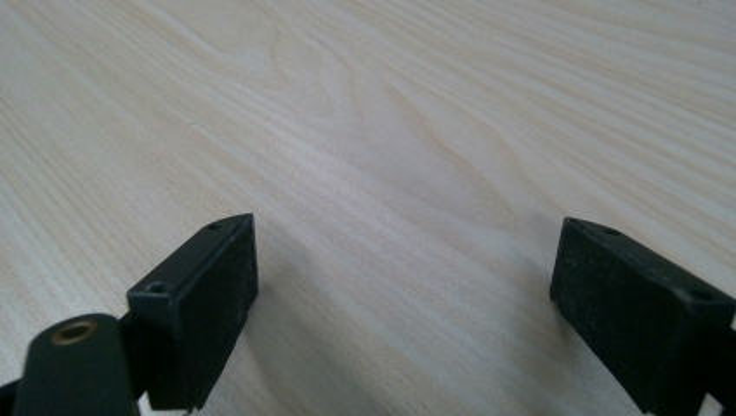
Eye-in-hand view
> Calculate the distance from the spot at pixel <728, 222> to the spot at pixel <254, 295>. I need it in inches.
Roughly 6 inches.
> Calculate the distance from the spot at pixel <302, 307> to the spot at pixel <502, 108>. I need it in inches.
Roughly 4 inches.
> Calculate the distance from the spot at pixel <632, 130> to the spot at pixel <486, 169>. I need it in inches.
Roughly 2 inches.
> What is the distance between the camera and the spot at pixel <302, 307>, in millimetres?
Around 101 millimetres.
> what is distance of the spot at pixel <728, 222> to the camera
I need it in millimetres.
Roughly 114 millimetres from the viewpoint.
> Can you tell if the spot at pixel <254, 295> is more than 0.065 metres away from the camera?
yes
